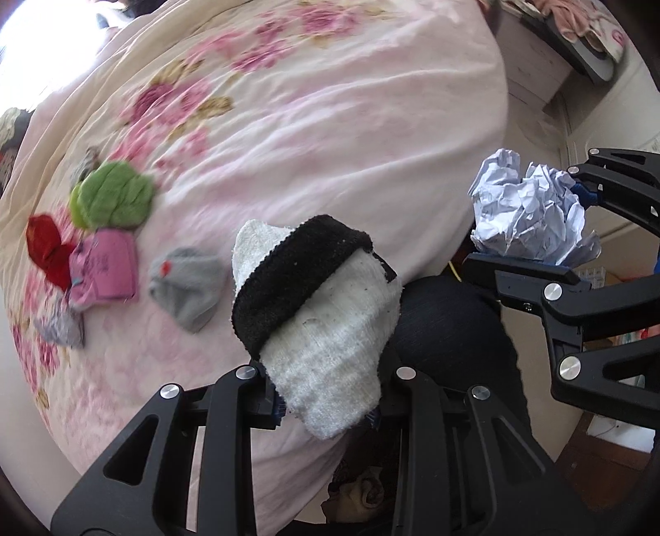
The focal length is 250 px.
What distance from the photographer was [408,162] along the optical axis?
8.27 inches

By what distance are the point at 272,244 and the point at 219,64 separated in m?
0.380

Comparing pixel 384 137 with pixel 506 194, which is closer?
pixel 506 194

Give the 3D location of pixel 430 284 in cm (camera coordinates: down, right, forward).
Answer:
(1.8, 8.8, 19.5)

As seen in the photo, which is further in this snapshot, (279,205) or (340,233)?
(279,205)

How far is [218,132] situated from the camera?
9.40 inches

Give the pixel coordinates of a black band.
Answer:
(295, 280)

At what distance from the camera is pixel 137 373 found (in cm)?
18.7

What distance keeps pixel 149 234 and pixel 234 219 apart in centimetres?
10.3

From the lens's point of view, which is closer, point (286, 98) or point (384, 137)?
point (384, 137)

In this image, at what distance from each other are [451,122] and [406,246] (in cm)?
16.3

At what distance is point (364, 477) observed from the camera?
28.2 centimetres

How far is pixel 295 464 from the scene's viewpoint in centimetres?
18.2

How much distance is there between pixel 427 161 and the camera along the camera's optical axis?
0.214m

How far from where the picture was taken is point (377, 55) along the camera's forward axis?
23.4 centimetres

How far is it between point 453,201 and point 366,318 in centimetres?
21.5

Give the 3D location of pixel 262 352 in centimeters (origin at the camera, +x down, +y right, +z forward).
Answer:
(2.6, -1.8, 7.0)

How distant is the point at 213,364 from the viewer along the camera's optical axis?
18.3cm
